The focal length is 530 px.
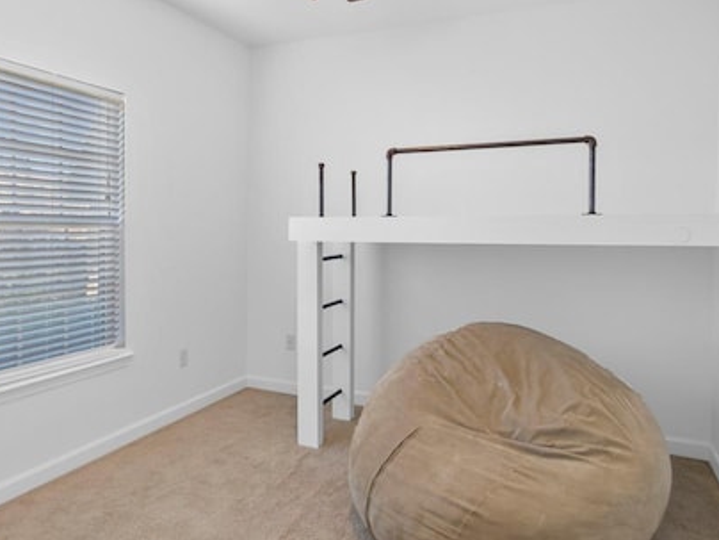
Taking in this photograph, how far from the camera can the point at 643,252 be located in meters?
3.04

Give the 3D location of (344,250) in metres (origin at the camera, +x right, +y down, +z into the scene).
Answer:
(-0.10, -0.13, 3.33)

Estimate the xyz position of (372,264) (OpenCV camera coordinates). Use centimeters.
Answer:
(9, -5, 365)

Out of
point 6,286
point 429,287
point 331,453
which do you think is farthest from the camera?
point 429,287

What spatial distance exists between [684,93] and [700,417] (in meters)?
1.79

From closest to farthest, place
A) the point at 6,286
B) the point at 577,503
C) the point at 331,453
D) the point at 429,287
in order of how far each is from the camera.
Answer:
the point at 577,503, the point at 6,286, the point at 331,453, the point at 429,287

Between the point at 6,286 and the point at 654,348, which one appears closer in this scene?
the point at 6,286

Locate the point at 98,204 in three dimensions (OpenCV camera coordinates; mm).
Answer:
(-1431, -366, 2834)

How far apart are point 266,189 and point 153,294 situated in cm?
119

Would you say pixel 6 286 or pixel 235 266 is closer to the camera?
pixel 6 286

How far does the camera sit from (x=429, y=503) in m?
1.85

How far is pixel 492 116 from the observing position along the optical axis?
3.29 metres

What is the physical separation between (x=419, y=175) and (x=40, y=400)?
8.16ft

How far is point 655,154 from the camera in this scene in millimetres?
2982

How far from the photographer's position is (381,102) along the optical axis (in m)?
3.54

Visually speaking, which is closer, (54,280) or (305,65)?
(54,280)

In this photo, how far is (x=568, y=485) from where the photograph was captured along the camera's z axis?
1806 millimetres

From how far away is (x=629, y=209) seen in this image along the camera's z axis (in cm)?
306

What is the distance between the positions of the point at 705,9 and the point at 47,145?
3.53 metres

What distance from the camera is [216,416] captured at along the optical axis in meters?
3.51

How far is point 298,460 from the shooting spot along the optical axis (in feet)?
9.43

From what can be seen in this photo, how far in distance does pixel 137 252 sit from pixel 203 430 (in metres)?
1.15

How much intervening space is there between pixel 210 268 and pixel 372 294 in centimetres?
114
